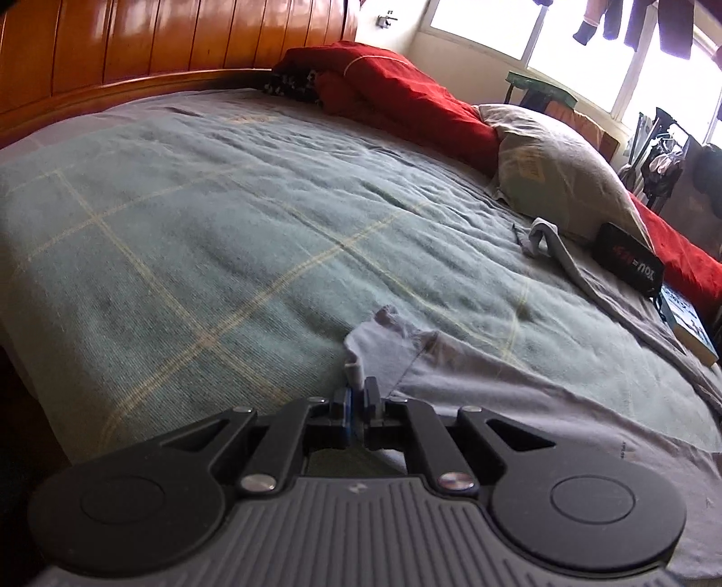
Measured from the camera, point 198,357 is 16.4 centimetres away.
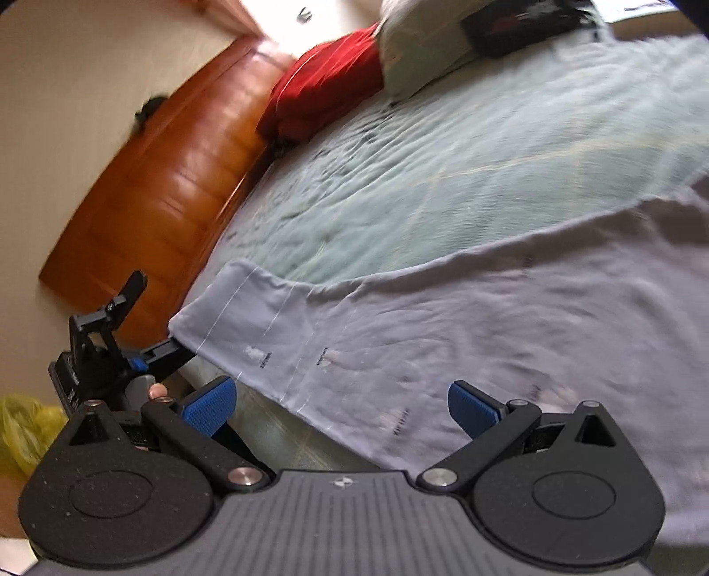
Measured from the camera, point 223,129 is 114.6 centimetres away.
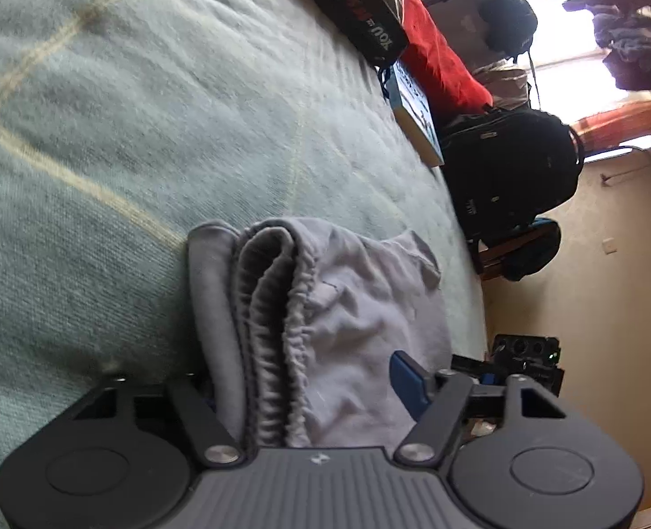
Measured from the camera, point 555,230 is 127.0 centimetres away.
